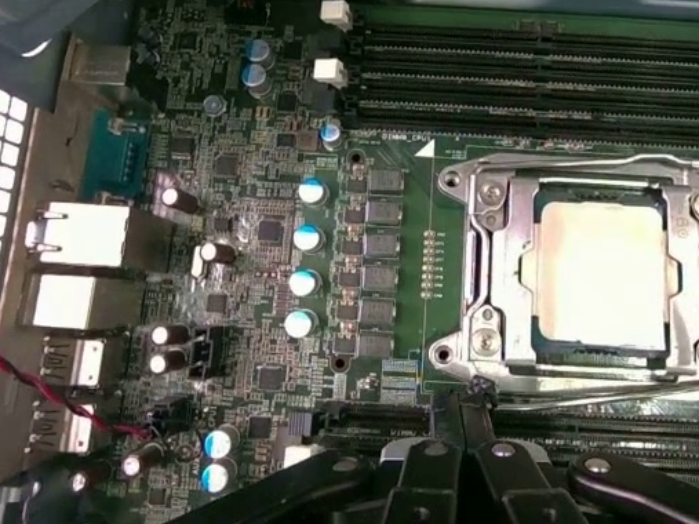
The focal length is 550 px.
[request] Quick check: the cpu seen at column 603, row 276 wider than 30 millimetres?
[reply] yep
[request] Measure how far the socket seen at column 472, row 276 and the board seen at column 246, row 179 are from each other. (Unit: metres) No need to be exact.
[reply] 0.08 metres
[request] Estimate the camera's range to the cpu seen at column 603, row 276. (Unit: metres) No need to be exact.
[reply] 0.17 metres
